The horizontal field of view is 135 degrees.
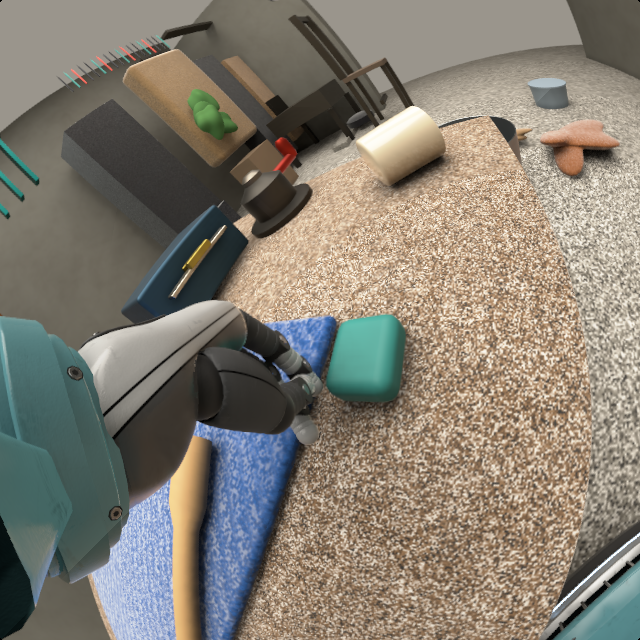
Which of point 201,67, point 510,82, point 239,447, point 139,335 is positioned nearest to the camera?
point 139,335

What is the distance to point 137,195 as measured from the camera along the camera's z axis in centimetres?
152.6

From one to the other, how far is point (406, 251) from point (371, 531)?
0.23m

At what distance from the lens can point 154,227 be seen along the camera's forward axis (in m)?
1.80

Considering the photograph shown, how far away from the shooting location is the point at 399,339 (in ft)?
0.57

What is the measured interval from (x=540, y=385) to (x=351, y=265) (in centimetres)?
21.2

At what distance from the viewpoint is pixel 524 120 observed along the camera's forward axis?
849 mm

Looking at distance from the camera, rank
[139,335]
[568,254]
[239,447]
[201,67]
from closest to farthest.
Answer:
[139,335] < [239,447] < [568,254] < [201,67]

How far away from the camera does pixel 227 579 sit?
0.14m

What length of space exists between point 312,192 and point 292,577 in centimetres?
55.1

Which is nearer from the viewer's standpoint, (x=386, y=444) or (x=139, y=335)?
(x=139, y=335)

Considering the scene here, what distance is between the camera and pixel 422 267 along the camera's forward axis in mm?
222

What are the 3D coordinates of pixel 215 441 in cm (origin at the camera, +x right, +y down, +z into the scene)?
(-10.3, 12.0, 23.6)

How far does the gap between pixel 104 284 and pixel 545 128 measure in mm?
3056

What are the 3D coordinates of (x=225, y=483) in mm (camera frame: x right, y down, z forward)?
(-83, 143, 198)

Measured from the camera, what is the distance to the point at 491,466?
11.3 centimetres

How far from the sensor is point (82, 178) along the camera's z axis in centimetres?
147.7

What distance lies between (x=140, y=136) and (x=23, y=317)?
5.471ft

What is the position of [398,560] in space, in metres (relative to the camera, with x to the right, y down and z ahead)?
(0.045, 0.138, 0.108)

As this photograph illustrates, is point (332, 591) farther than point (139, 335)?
Yes

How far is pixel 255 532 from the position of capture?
6.08 inches

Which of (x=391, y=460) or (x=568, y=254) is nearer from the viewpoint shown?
(x=391, y=460)

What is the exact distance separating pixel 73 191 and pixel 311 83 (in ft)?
8.21
